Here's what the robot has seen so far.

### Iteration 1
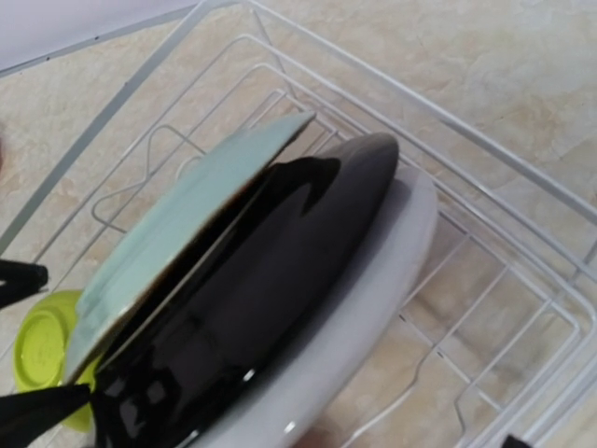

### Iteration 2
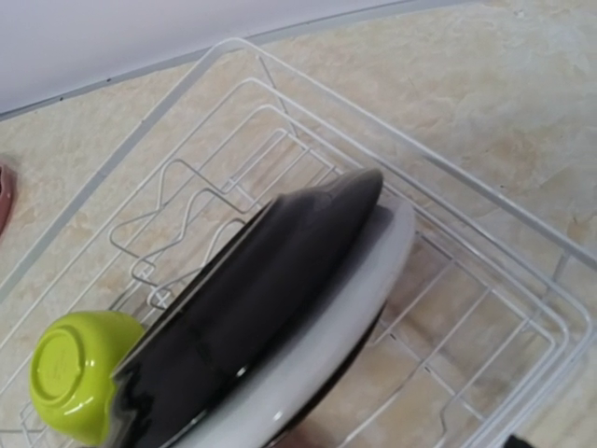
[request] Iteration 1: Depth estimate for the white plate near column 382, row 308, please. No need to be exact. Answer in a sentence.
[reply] Measured from the camera, the white plate near column 382, row 308 is 5 inches away.
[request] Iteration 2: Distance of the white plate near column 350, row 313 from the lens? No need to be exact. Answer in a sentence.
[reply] The white plate near column 350, row 313 has a depth from the camera of 6 inches.
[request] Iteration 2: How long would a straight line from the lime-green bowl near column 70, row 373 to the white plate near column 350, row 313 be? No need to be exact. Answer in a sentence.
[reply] distance from the lime-green bowl near column 70, row 373 to the white plate near column 350, row 313 is roughly 10 inches
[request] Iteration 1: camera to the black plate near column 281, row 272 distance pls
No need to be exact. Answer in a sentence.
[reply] The estimated depth of the black plate near column 281, row 272 from the camera is 6 inches.
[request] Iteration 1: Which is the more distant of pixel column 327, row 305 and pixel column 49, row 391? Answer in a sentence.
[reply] Between pixel column 49, row 391 and pixel column 327, row 305, the one that lies farther from the camera is pixel column 49, row 391.
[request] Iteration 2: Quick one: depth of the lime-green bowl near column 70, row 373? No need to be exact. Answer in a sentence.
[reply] In camera coordinates, the lime-green bowl near column 70, row 373 has a depth of 13 inches.
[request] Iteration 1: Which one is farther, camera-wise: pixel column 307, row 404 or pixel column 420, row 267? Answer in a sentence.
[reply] Of pixel column 307, row 404 and pixel column 420, row 267, the more remote from the camera is pixel column 420, row 267.
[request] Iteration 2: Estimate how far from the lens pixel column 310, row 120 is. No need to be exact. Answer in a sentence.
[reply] The range from the camera to pixel column 310, row 120 is 17 inches.
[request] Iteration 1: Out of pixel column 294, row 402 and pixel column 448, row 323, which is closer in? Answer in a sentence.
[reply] Comparing pixel column 294, row 402 and pixel column 448, row 323, the smaller distance from the camera belongs to pixel column 294, row 402.
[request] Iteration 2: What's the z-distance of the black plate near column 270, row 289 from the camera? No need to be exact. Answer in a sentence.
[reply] The black plate near column 270, row 289 is at a depth of 7 inches.
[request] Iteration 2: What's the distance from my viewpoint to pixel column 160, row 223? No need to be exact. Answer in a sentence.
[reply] The estimated depth of pixel column 160, row 223 from the camera is 18 inches.
